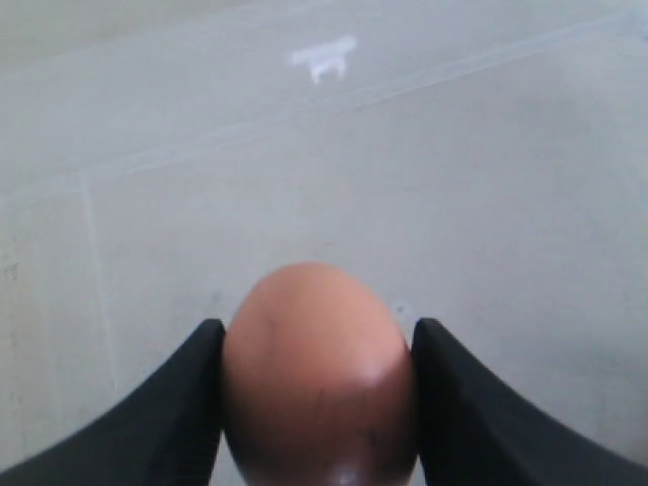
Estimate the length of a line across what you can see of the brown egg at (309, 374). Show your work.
Physical size: about 3.8 cm
Edge pixels: (223, 374), (412, 374)
Size in the image = 412 - 223 = 189 px
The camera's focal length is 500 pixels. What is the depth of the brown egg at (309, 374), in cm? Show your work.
Distance = focal length * physical size / size in the image = 500 * 3.8 / 189 = 10.1 cm
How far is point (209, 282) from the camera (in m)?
0.216
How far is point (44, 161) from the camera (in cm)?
23.9
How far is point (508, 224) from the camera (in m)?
0.221
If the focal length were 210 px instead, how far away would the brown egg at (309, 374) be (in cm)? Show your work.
Distance = focal length * physical size / size in the image = 210 * 3.8 / 189 = 4.2 cm
